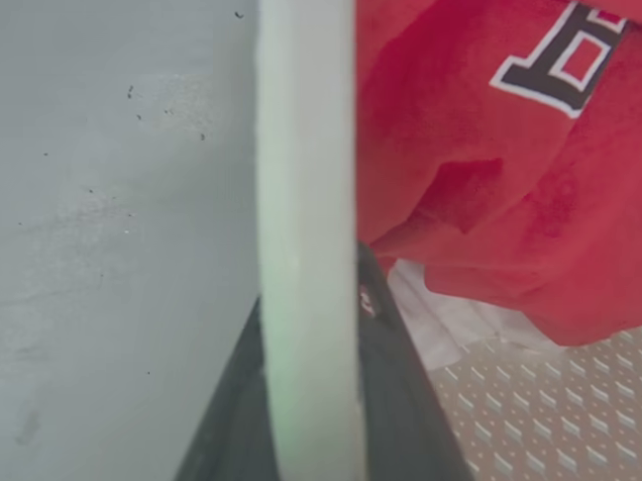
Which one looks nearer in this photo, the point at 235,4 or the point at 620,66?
the point at 620,66

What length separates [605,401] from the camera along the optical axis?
22.4 cm

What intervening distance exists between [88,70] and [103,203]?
2.62 inches

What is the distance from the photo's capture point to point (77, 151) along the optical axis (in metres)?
0.25

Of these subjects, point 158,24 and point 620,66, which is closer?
point 620,66

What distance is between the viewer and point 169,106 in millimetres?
248

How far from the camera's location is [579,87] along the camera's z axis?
0.480 feet

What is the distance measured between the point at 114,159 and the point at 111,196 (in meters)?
0.02

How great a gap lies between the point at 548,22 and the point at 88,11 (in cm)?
20.8

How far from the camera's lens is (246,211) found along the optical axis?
0.26 metres

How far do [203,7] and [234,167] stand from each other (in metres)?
0.08

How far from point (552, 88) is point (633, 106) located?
37 millimetres

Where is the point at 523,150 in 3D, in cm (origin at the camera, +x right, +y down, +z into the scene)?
(6.2, -2.8, 14.6)

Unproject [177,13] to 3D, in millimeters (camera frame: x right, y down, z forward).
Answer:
(-70, -112, 237)

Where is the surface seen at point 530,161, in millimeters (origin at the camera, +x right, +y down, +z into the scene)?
(65, -24, 146)

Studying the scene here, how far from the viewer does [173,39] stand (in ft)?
0.79

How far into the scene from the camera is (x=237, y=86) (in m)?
0.25

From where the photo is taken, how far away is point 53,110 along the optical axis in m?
0.24

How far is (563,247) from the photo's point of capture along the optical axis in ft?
0.53
